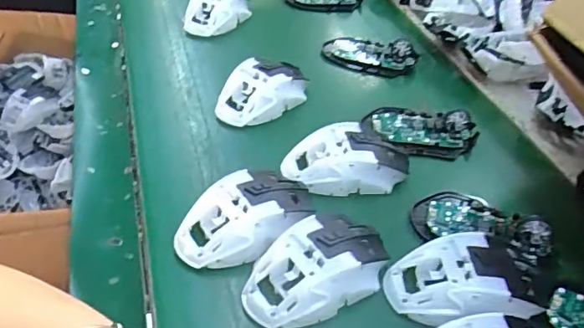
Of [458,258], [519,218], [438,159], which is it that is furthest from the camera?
[438,159]

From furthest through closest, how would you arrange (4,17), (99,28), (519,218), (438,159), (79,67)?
(4,17) > (99,28) > (79,67) > (438,159) > (519,218)

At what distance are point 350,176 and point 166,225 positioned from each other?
0.532ft

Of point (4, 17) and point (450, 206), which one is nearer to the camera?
point (450, 206)

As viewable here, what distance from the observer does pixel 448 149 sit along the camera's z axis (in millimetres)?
508

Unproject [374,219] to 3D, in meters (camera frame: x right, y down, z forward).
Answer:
(0.070, 0.047, 0.433)

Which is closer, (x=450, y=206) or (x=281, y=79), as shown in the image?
(x=450, y=206)

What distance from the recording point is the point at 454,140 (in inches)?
20.25

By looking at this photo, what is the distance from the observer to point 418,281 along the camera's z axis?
376 millimetres

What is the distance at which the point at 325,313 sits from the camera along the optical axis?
1.167 feet

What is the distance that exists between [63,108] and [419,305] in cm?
80.0

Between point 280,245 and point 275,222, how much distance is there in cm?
2.7

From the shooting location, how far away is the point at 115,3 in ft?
2.232

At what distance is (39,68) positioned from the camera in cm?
98.2

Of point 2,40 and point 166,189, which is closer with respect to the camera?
point 166,189

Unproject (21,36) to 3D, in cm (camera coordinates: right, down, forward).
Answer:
(-53.6, -25.2, 100.9)

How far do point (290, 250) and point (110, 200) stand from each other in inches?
6.51

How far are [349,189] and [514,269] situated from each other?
0.147 meters

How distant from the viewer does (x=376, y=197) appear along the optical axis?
0.456 meters

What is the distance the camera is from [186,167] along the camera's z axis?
465 millimetres

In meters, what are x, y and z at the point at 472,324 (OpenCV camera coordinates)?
(0.116, 0.103, 0.329)

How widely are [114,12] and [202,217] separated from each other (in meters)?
0.397

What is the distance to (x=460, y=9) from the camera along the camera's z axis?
0.669m
